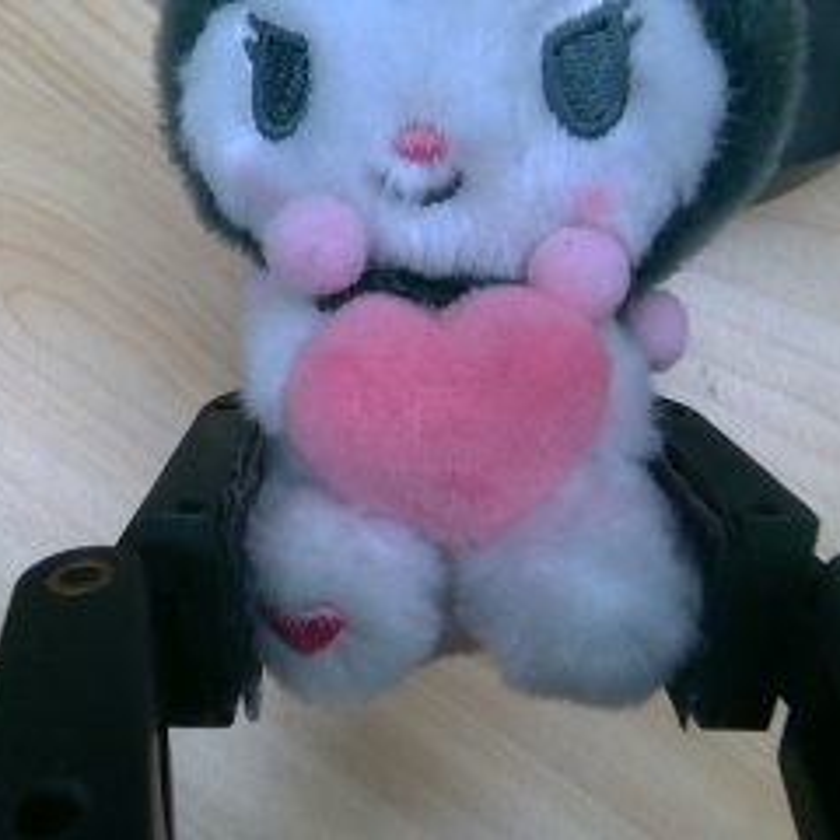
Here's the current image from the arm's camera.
(1) Toward the pink felt heart located at (446, 404), how far does the small plush toy located at (460, 159) need to go in each camera direction: left/right, up/down, forward/back? (Unit: centimeters)
Solution: left 0.1, then down 2.0, then back 0.4
(2) With fingers that open to 4cm, is the pink felt heart narrow enough for the gripper to close around it?
Solution: yes
